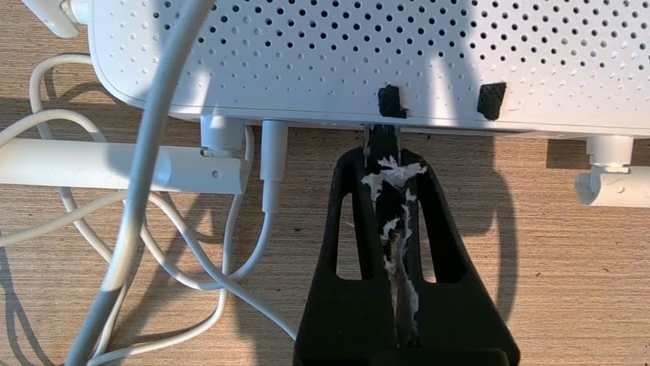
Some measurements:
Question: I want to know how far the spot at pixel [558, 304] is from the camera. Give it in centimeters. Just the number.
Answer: 15.9

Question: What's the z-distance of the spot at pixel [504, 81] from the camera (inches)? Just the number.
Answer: 4.5

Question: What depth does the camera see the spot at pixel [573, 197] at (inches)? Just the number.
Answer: 6.1

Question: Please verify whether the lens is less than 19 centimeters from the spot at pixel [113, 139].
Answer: Yes

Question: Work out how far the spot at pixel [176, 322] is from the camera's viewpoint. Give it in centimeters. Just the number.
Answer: 15.6

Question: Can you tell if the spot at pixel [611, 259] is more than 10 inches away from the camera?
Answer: No

